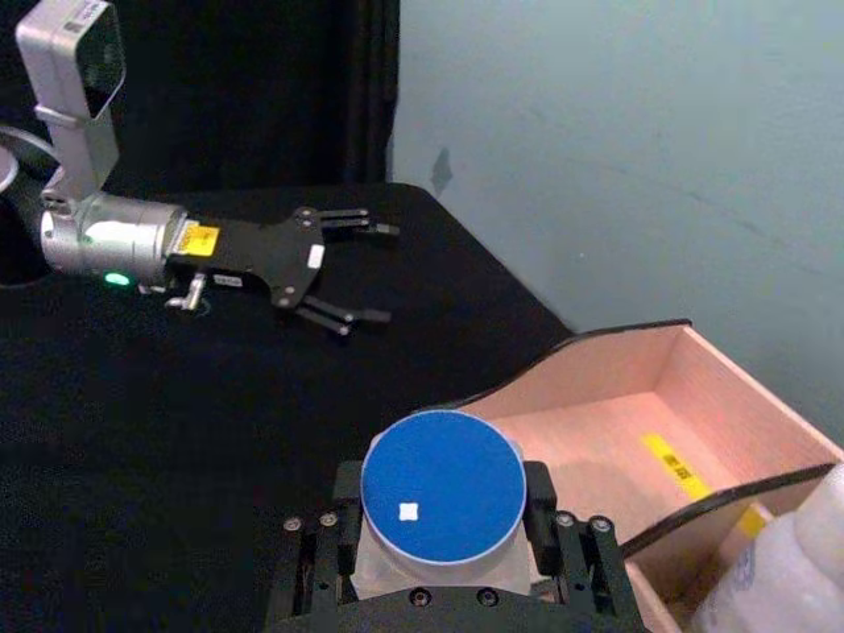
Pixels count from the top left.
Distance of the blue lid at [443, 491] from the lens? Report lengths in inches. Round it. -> 6 inches
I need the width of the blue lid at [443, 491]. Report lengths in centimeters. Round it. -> 5 centimeters
